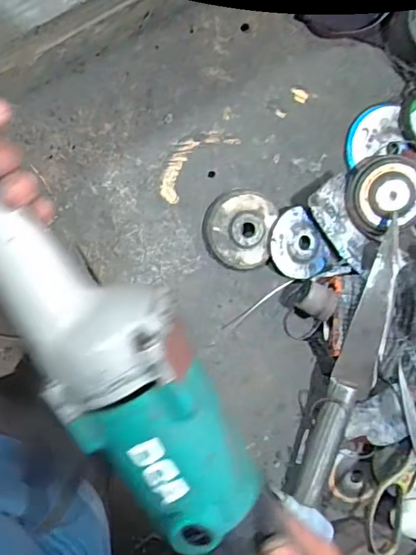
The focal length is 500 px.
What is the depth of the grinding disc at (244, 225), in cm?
51.9
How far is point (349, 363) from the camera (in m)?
0.525
